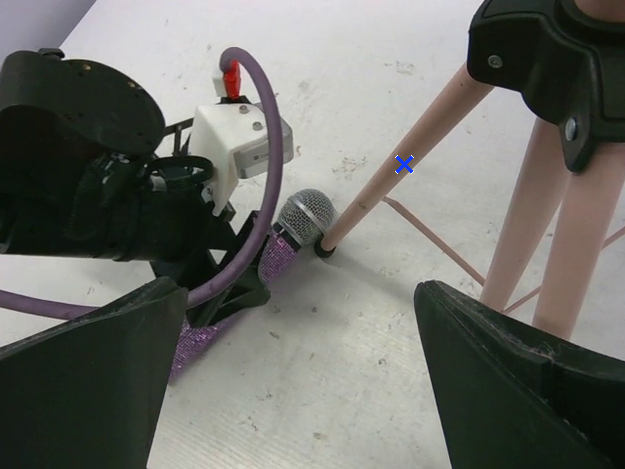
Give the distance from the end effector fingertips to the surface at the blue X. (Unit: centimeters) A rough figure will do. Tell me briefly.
Close to 9 centimeters.
